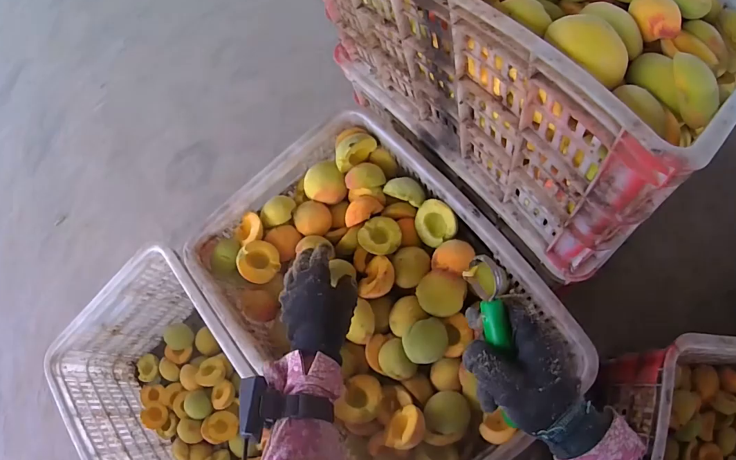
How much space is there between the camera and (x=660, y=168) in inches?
9.52

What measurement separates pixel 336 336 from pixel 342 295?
5.8cm

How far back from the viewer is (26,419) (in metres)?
0.850

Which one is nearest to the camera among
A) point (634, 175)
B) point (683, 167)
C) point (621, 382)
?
point (683, 167)

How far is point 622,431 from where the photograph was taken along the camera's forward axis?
0.247 metres

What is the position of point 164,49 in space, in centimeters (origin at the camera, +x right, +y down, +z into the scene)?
(-65.9, -64.6, 124.8)

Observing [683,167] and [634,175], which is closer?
[683,167]

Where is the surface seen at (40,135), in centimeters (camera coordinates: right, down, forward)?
(-124.2, -42.2, 127.4)

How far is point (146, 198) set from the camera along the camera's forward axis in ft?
3.332

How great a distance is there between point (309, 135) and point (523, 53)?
415mm

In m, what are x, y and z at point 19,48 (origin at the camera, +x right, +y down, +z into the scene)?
(-1.843, -1.120, 1.625)

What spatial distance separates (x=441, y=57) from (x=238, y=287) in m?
0.440

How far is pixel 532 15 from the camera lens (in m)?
0.295

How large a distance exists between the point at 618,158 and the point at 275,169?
19.31 inches

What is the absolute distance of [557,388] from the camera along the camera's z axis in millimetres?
258

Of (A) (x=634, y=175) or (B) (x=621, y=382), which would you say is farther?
(B) (x=621, y=382)

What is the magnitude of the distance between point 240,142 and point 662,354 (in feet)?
3.195

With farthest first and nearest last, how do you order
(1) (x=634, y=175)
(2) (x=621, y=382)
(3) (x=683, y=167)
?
(2) (x=621, y=382) > (1) (x=634, y=175) > (3) (x=683, y=167)

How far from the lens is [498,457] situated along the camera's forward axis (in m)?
0.459

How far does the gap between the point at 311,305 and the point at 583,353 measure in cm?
35.1

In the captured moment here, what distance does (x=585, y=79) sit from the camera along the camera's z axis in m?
0.252

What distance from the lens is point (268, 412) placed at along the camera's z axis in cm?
40.1
